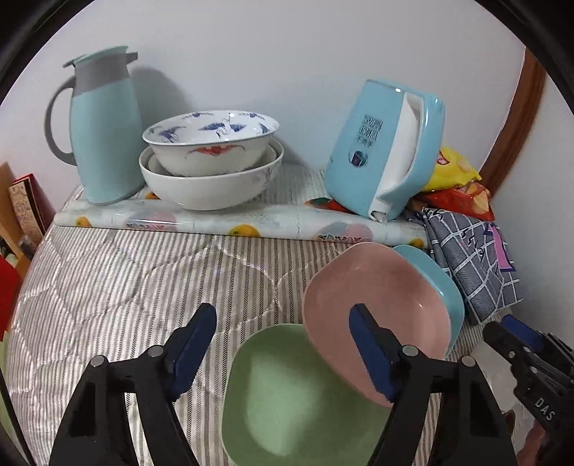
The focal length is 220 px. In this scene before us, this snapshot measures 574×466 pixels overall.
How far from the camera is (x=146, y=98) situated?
0.257 metres

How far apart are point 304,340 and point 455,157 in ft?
1.422

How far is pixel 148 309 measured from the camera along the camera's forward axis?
0.190 meters

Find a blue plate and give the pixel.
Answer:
(437, 283)

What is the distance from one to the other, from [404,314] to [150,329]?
0.824 feet

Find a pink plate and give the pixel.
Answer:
[373, 305]

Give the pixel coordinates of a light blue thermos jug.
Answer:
[104,129]

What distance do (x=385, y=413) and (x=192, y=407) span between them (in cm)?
17.4

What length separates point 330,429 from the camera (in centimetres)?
14.3

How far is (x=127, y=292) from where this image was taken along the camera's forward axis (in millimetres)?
194

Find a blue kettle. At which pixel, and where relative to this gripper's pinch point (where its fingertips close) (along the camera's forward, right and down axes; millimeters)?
(387, 150), offset (103, 131, -159)

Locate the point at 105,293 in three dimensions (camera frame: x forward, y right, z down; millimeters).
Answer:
(186, -202, 50)

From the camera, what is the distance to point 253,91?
0.947ft

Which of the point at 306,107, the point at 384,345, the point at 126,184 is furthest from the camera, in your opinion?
the point at 306,107

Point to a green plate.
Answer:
[298,398]

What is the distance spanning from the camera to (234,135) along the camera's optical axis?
30.9 centimetres

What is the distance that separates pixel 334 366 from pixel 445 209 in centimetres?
37.2

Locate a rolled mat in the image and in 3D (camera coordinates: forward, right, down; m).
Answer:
[237,222], at (0.250, -0.053, -0.031)

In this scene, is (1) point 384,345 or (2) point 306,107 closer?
(1) point 384,345

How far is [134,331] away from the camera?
17.2 centimetres

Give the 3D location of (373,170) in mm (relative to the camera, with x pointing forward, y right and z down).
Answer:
(257, 118, -103)

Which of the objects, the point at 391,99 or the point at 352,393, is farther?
the point at 391,99

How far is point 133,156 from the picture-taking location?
0.820ft
